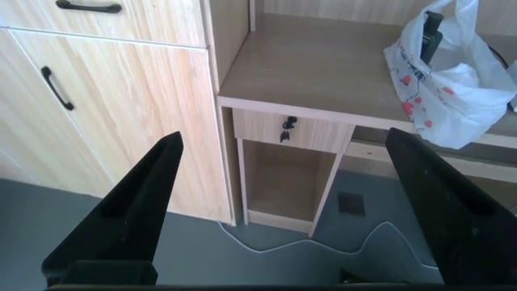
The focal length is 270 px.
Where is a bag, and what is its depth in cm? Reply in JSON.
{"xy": [455, 92], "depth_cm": 45.5}
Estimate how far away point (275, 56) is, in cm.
67.3
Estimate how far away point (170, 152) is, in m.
0.115
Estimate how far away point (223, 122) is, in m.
0.635
